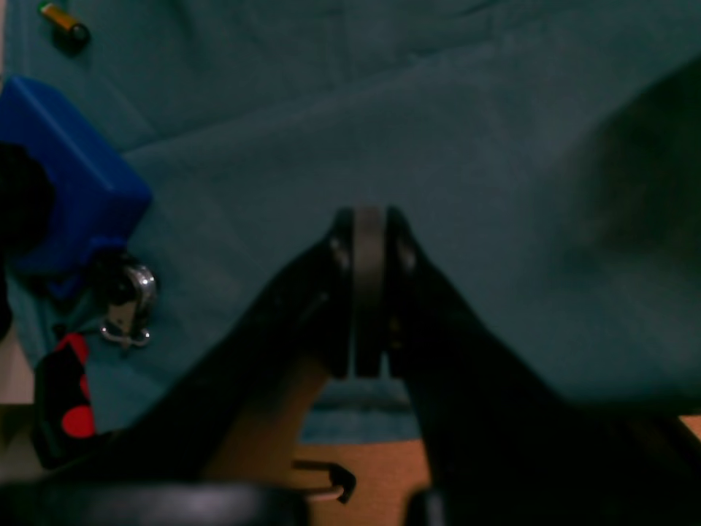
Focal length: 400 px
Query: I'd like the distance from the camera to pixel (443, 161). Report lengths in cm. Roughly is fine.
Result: 19
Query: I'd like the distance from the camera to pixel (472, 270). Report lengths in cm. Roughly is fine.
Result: 18
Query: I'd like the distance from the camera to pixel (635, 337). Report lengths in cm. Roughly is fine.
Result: 16
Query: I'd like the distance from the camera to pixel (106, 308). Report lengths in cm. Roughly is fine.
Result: 28
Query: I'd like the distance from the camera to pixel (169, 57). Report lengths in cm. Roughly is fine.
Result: 27
